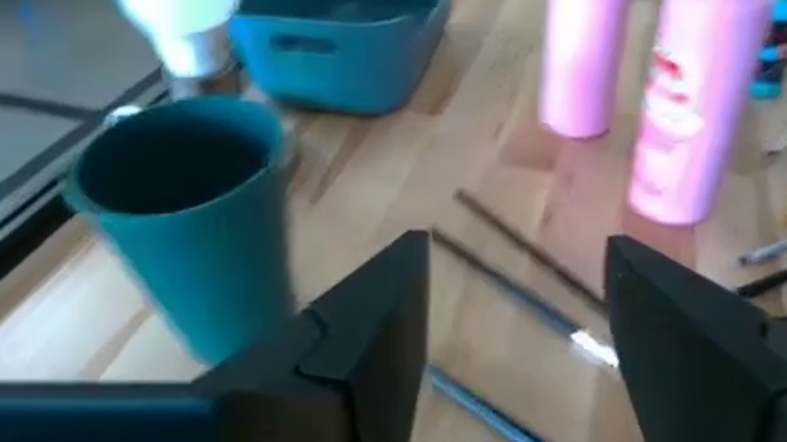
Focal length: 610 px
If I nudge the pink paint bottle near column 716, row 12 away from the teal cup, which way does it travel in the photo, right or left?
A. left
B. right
B
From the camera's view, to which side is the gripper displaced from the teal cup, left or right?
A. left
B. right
B
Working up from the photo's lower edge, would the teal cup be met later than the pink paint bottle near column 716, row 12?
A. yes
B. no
B
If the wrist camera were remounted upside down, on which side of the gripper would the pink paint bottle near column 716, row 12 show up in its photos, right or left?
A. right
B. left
B
